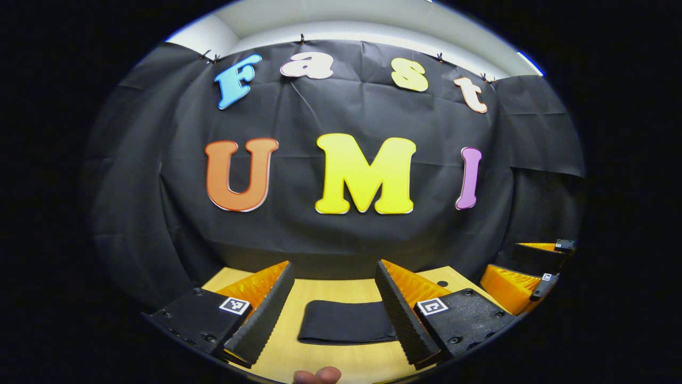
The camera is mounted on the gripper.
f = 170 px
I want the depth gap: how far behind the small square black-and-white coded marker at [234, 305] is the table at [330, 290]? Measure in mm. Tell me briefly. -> Around 505 mm, I think.
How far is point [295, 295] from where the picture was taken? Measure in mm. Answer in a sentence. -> It's about 509 mm away.
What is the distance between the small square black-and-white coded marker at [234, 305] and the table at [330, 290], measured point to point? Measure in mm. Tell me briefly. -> Estimated: 620 mm.
